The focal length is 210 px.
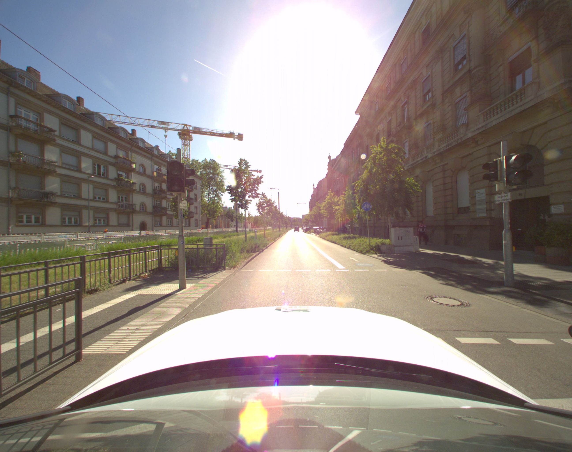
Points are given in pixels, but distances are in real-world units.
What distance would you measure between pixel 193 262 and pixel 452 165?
52.0 feet

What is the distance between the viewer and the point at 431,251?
39.0 ft

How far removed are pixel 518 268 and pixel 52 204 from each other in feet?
114

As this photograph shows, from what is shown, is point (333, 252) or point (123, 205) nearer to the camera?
point (333, 252)

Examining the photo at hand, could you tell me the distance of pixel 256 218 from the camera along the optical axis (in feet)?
246

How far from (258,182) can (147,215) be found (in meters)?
30.8

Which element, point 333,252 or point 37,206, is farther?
point 37,206

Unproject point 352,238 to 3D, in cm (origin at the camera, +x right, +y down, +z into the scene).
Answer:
(564, 122, 1929)

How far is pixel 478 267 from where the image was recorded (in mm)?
7449

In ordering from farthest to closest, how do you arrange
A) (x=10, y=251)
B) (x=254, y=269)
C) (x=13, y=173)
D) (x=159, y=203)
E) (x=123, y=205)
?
(x=159, y=203), (x=123, y=205), (x=13, y=173), (x=10, y=251), (x=254, y=269)

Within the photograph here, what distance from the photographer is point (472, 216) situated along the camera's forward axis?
12583 mm

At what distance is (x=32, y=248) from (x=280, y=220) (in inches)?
1758

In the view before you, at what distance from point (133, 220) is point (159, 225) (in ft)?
21.9

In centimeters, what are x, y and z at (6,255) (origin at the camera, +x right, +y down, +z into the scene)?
(-1263, 134, 954)

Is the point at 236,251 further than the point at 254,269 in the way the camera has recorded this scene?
Yes

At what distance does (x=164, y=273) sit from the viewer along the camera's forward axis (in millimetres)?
7479

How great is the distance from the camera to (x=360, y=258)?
10.6 metres

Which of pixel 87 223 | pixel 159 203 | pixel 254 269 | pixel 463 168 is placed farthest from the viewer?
pixel 159 203

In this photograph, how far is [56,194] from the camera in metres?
22.6

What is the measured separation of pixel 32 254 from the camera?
1038 cm

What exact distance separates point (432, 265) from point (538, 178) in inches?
262

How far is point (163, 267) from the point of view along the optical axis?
791cm

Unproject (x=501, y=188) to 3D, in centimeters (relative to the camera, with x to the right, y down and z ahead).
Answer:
(1086, -182, 1099)
